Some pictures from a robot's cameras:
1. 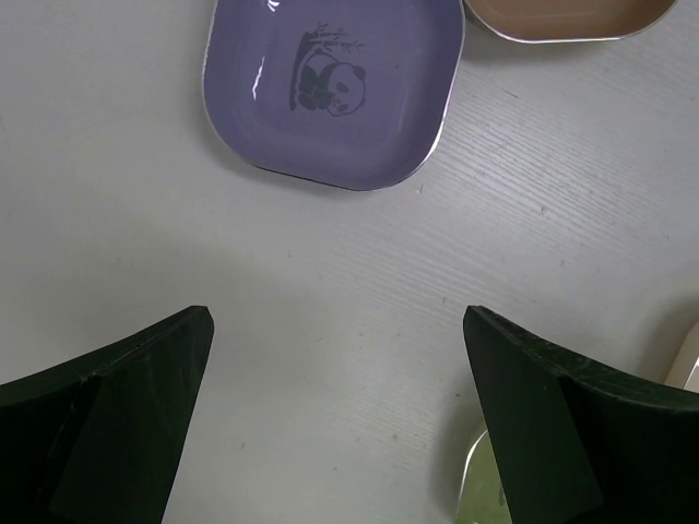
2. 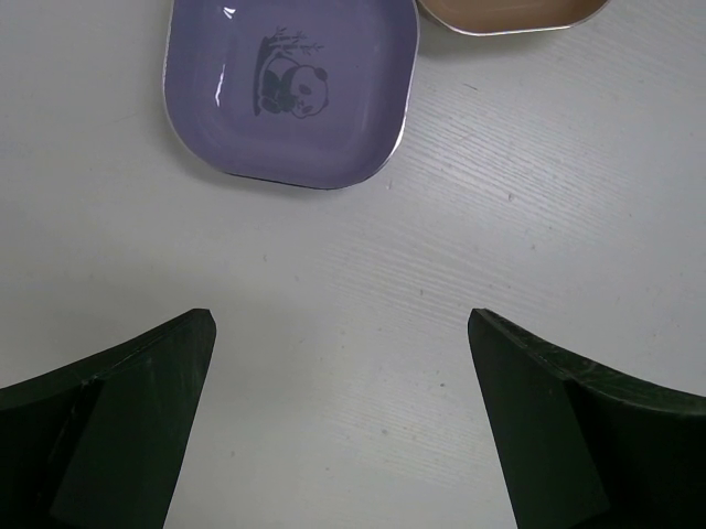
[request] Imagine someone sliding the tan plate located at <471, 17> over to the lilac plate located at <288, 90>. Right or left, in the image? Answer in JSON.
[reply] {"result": "left"}
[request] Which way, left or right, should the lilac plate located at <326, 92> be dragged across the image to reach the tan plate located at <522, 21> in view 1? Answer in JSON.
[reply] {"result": "right"}
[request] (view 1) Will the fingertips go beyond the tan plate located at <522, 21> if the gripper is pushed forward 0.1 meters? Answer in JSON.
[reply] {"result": false}
